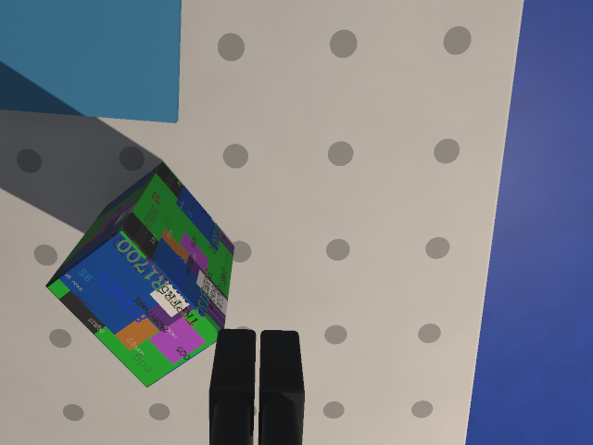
In the camera on the hand, the tile at pixel column 81, row 57 is how much up or down from the gripper center line? Report lengths in inches. up 1.8
Identify whether the tile at pixel column 81, row 57 is left or right of the gripper in the image. left
hmm, the box at pixel column 150, row 276... left of my hand or right? left
The surface at column 18, row 19 is the target. How far do I shift sideways and vertically to align? Report lengths in inches. left 4.5, then up 2.5
In camera terms, does the TCP go up or down to point at the surface at column 401, row 104? up
Along the direction of approach, how far does the tile at pixel column 81, row 57 lie ahead of the tips? Report lengths in inches. Leave out the unit. 7.2
distance camera the box at pixel column 150, row 276
Report lengths in inches. Leave out the unit. 8.8
How far is the surface at column 43, row 281 from me, looking through this camera? Report lengths in inches. Leave out the unit. 13.0
